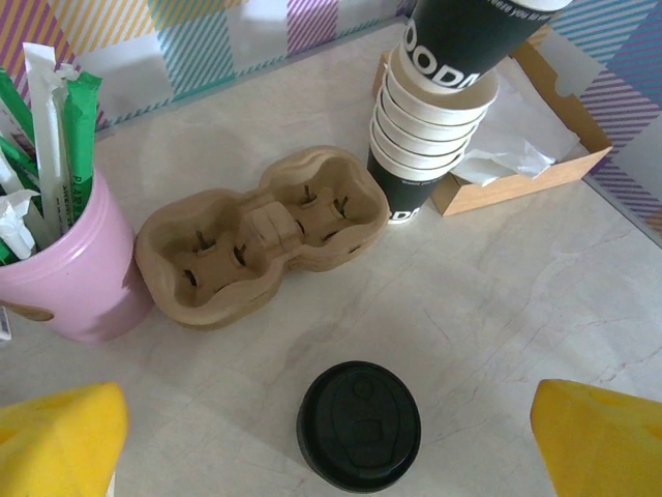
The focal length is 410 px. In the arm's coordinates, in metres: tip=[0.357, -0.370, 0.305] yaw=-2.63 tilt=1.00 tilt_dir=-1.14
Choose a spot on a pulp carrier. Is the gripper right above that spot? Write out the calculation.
Pulp carrier: pixel (259, 234)
Where the gripper would land: (286, 466)
Gap right in the picture: about -0.033 m
Gap up in the picture: about 0.171 m
Picture right, in the arm's axes = (cos(yaw), sin(yaw)) = (cos(-2.63), sin(-2.63)) = (-0.872, -0.490)
Picture up, in the arm's axes = (-sin(yaw), cos(yaw)) = (0.490, -0.872)
Move = gap right * picture right + gap up * picture up = -0.033 * (-0.872, -0.490) + 0.171 * (0.490, -0.872) = (0.113, -0.133) m
Target = tip + move = (0.357, -0.370) + (0.113, -0.133) = (0.470, -0.503) m
Distance to move = sqrt(0.113^2 + (-0.133)^2) = 0.175 m
Lined up (within 0.02 m)? 0.175 >= 0.02, so no
